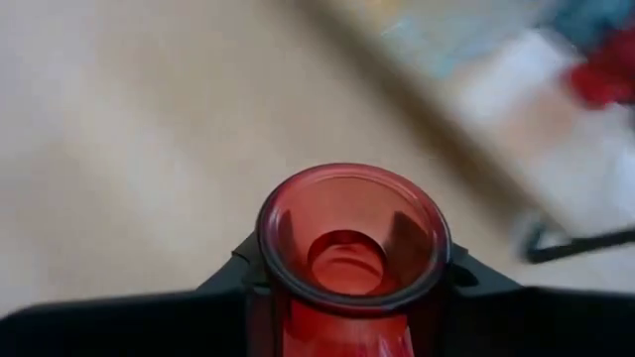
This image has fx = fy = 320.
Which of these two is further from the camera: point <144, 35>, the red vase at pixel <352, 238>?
Point <144, 35>
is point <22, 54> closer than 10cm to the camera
No
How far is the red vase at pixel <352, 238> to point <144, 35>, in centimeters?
21.7cm
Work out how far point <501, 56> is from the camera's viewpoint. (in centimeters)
27.6cm
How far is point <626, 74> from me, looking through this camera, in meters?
0.257m
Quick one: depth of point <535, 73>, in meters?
0.282m
